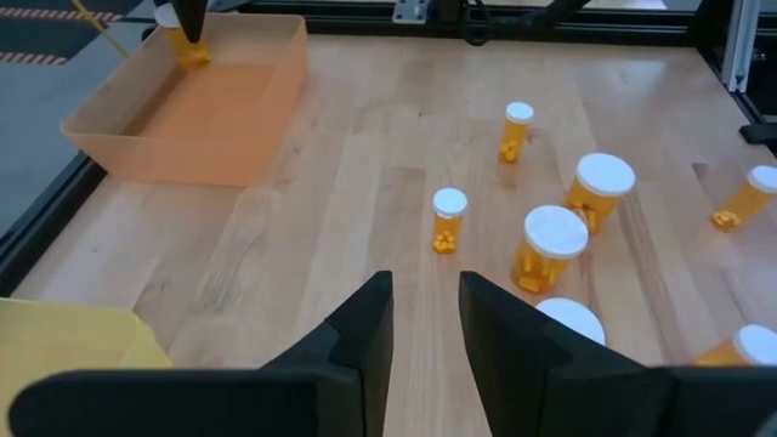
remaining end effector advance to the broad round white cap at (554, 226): 6.8 in.
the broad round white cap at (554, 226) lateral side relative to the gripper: Right.
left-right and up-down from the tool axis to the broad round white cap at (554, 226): 4.2 in to the right, 1.8 in down.
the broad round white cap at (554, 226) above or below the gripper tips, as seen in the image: Above.
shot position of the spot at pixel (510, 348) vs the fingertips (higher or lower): Lower.
